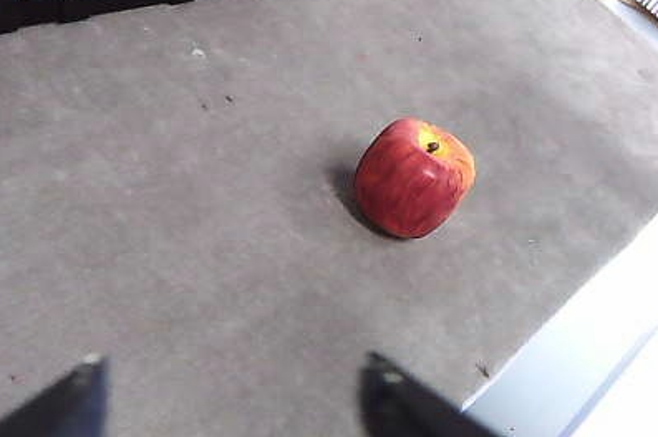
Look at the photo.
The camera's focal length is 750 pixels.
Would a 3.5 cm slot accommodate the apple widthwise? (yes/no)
No.

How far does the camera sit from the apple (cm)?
Depth: 46.8 cm.

